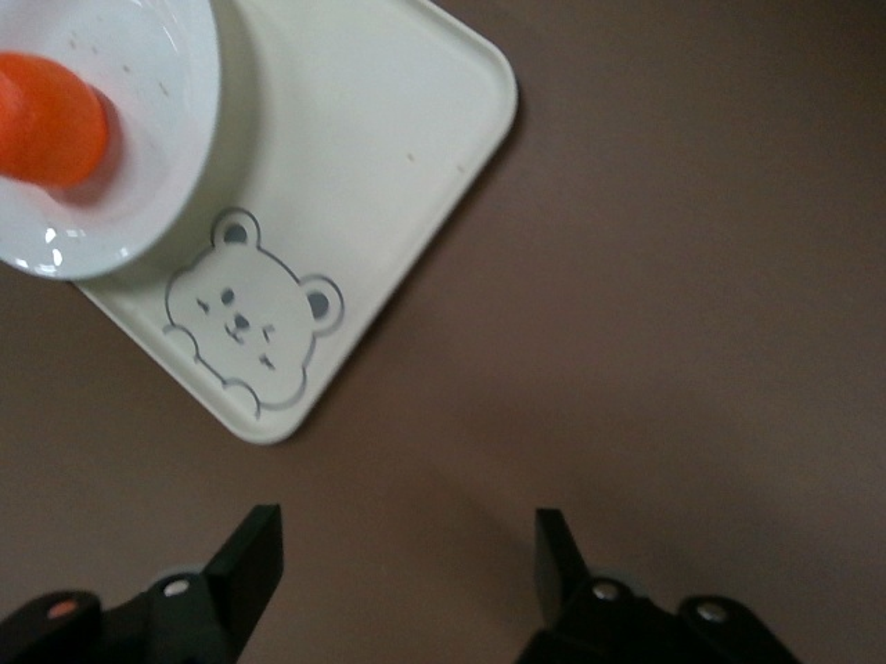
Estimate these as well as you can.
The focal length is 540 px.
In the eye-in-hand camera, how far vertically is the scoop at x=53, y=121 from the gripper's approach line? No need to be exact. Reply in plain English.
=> 165mm up in the tool frame.
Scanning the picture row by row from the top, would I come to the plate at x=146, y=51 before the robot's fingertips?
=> Yes.
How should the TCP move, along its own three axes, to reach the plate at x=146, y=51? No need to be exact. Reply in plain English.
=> 173mm to the left, 214mm up and 192mm forward in the gripper frame.
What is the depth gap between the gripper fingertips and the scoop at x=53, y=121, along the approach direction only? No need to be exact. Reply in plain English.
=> 163mm ahead.
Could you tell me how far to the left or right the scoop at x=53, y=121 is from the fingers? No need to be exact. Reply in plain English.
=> It comes to 213mm to the left.
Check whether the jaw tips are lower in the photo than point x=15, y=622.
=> No.
